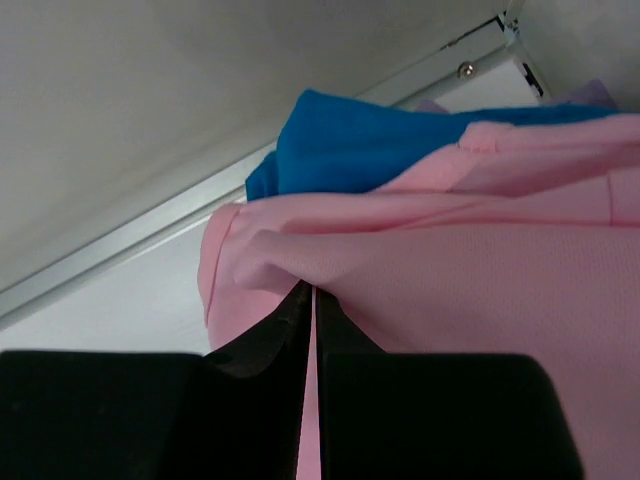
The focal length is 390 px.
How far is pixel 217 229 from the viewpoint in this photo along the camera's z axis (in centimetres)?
17.0

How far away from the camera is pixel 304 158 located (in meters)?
0.153

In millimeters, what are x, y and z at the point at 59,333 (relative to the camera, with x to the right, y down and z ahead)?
(-246, 88, 355)

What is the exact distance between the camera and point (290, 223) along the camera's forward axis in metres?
0.147

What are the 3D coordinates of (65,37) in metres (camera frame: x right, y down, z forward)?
(-0.111, -0.084, 0.163)

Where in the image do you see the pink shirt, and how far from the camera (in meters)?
[470, 300], 0.115 meters

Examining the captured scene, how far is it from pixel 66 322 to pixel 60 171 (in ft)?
0.584

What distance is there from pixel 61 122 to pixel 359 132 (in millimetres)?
163

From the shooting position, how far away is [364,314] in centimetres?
12.6

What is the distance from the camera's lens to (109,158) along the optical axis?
0.825 ft

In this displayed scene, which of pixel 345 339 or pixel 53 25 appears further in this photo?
pixel 53 25

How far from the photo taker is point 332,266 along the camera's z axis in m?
0.126

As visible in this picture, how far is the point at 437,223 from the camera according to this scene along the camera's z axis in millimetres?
128

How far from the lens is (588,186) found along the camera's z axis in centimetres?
11.5

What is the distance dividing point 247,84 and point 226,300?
0.145 m

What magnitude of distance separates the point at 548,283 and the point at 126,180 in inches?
10.92

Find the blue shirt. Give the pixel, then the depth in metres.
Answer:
(360, 140), 0.155 metres

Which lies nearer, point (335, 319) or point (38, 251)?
point (335, 319)

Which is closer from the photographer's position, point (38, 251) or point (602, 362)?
point (602, 362)
